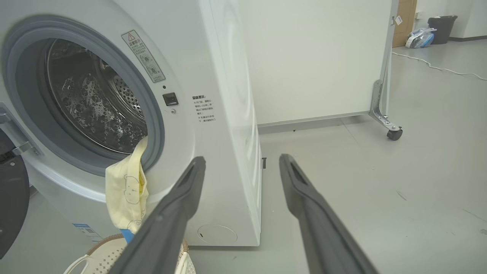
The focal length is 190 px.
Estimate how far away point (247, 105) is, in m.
0.52
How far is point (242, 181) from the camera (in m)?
0.39
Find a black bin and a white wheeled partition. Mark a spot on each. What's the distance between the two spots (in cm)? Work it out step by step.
Black bin: pixel (441, 24), depth ≈ 183.0 cm
White wheeled partition: pixel (323, 57), depth ≈ 81.8 cm
Difference in the image plane ≈ 191.5 cm
Depth difference = 183.0 − 81.8 = 101.2 cm
Straight-line distance = √(difference in the image plane² + depth difference²) = √(191.5² + 101.2²) = 216.6 cm
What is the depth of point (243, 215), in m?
0.45
